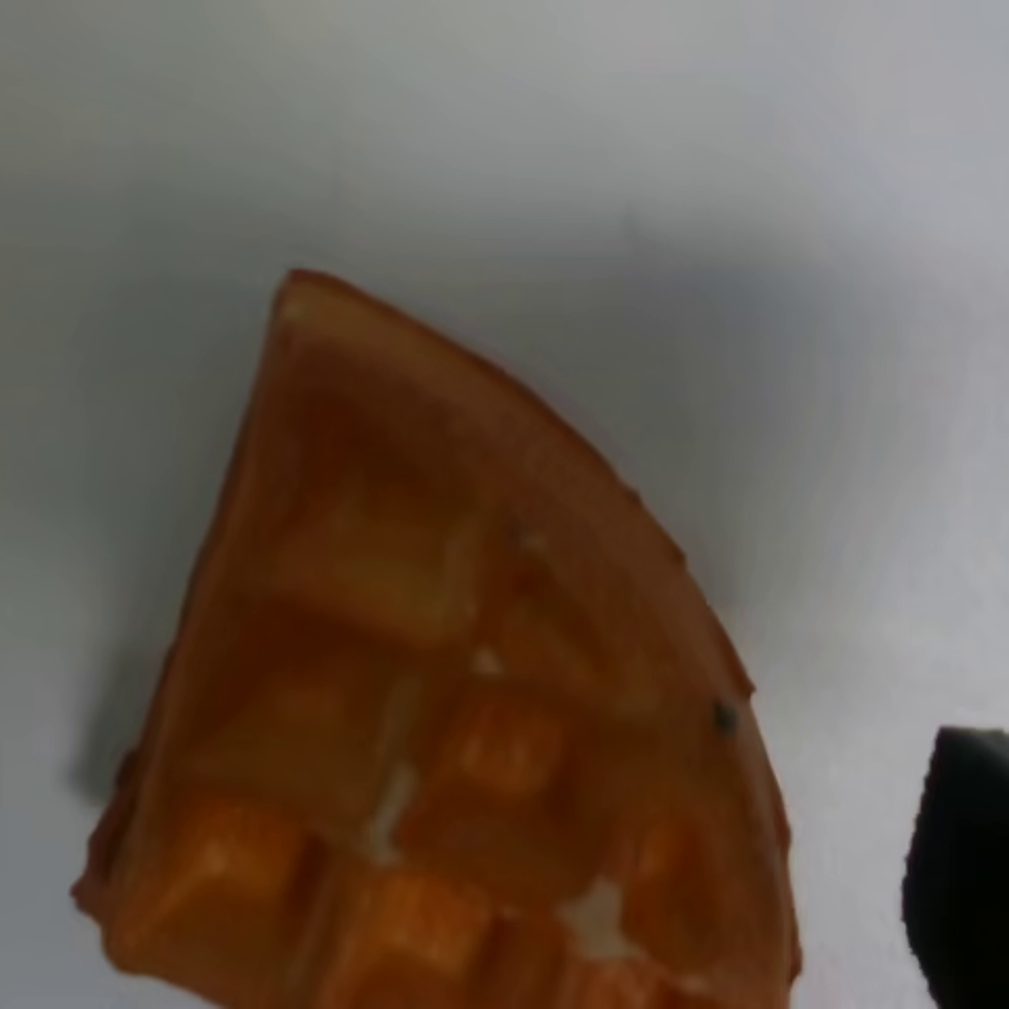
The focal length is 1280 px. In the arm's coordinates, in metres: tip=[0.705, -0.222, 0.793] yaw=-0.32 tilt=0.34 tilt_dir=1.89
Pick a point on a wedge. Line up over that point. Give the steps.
Wedge: pixel (455, 736)
Where the gripper would land: (414, 791)
Offset right in the picture ≈ 0.003 m
Offset up in the picture ≈ 0.006 m
Picture right, in the arm's axes = (cos(yaw), sin(yaw)) = (cos(-0.32), sin(-0.32)) = (0.949, -0.315)
Picture up, in the arm's axes = (-sin(yaw), cos(yaw)) = (0.315, 0.949)
Move = offset right × picture right + offset up × picture up = 0.003 × (0.949, -0.315) + 0.006 × (0.315, 0.949) = (0.005, 0.005) m
Target = tip + move = (0.705, -0.222) + (0.005, 0.005) = (0.710, -0.217) m
Length of the move = √(0.005² + 0.005²) = 0.007 m
Lined up before moving (within 0.02 m)? 0.007 < 0.02, so yes
